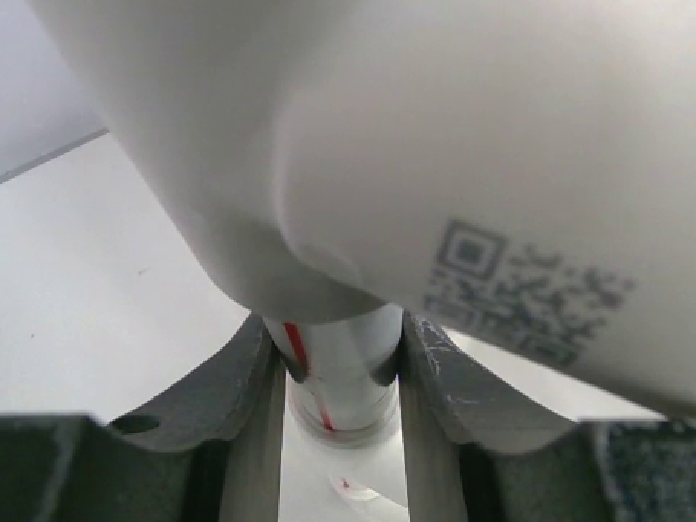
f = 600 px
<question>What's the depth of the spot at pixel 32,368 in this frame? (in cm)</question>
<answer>51 cm</answer>
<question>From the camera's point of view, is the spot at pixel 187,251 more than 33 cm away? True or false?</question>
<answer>true</answer>
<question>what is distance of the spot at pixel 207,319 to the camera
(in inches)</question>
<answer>21 in</answer>
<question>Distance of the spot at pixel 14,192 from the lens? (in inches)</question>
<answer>24 in</answer>
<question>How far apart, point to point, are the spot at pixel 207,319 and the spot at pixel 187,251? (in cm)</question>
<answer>7 cm</answer>
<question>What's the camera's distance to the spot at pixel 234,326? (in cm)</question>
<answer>52 cm</answer>
